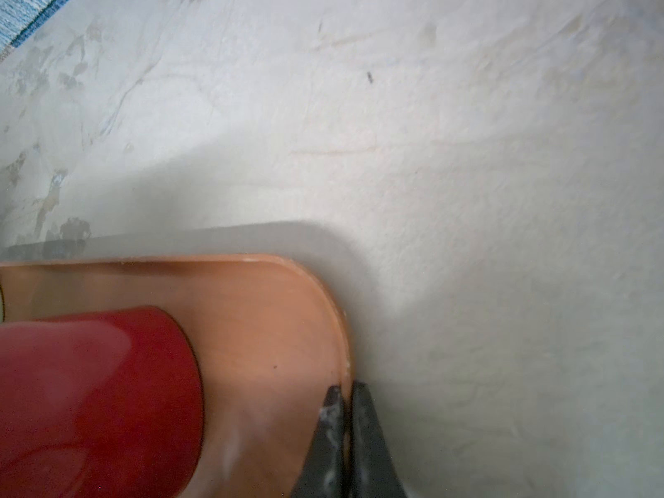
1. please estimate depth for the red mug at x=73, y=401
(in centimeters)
About 9.0 cm from the camera.
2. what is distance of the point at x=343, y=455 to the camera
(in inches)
Roughly 3.1 in from the viewpoint.
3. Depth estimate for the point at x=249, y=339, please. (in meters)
That's 0.114 m.
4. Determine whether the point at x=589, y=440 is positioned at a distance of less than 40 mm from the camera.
No.
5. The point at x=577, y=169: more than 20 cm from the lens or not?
No.
